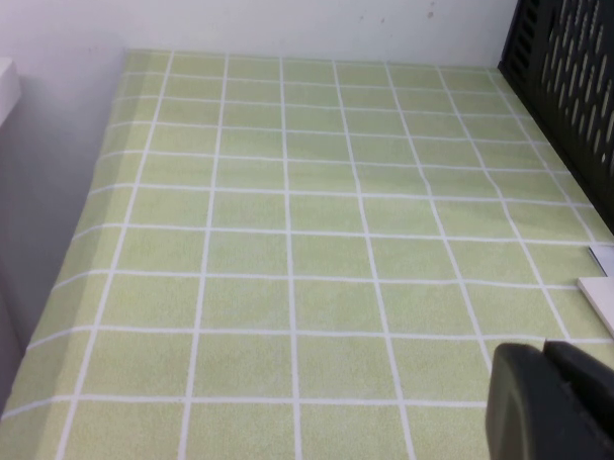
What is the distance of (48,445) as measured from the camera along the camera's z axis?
244 millimetres

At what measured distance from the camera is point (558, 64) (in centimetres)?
47.7

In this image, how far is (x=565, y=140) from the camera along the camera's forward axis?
46.4 cm

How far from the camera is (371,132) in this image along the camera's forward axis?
465mm

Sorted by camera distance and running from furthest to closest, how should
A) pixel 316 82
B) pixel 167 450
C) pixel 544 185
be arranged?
pixel 316 82 > pixel 544 185 > pixel 167 450

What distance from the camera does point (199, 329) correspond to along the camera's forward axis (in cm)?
29.7

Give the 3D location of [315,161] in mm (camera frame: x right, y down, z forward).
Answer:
(6, -48, 426)

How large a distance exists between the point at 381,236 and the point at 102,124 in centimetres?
33.3

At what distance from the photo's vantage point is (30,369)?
10.95 inches

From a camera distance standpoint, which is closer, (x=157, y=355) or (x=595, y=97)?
(x=157, y=355)

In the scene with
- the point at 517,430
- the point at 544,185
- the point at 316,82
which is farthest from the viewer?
the point at 316,82

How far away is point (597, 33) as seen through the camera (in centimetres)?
43.1

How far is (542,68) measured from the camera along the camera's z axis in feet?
1.643

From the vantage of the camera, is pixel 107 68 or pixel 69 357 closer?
pixel 69 357

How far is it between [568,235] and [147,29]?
14.82 inches

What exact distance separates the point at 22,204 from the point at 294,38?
1.055 feet

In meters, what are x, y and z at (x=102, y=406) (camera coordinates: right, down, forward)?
(-0.086, 0.074, 0.260)

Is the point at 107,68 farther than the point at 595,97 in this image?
Yes

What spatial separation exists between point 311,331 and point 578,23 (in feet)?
1.038

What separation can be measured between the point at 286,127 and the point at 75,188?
0.272 m

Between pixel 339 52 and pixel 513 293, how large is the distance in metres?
0.308

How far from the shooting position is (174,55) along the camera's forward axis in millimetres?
540

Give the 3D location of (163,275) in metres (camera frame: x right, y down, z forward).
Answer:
(-0.076, 0.024, 0.324)
